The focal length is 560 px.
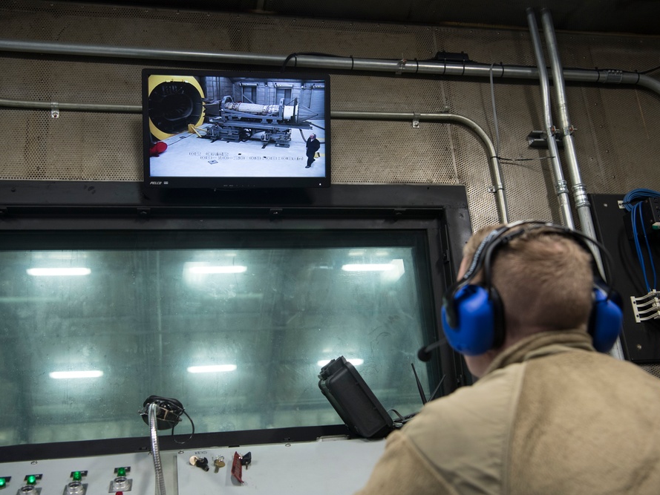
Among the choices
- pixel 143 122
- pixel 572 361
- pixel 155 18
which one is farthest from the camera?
pixel 155 18

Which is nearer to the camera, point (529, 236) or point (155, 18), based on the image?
point (529, 236)

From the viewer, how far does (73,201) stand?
2.47 m

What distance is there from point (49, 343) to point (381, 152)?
1737 millimetres

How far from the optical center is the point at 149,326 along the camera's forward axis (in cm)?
246

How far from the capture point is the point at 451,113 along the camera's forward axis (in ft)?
9.52

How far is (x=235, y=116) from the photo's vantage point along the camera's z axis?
2.46 m

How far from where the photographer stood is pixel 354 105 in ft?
9.35

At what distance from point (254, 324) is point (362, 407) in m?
0.63

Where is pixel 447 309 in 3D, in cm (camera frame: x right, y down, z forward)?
(23, 12, 110)

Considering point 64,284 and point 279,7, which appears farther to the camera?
point 279,7

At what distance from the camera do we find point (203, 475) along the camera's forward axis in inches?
79.6

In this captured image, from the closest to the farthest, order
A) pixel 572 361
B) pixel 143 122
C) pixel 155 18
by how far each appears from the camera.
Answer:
pixel 572 361, pixel 143 122, pixel 155 18

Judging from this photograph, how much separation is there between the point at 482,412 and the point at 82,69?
2574 mm

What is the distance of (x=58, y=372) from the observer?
2350mm

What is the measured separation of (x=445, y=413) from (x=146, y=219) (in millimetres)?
2009

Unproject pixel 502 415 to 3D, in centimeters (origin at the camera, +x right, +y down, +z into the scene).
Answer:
(26, 25, 83)

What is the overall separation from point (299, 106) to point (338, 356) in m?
1.13

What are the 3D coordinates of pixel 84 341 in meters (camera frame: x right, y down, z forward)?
(-1.05, 0.40, 2.41)

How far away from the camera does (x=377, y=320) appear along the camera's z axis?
2.61 metres

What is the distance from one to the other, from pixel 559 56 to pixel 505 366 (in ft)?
8.31

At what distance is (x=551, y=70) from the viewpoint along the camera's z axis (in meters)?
3.01

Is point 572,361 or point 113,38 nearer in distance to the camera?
point 572,361
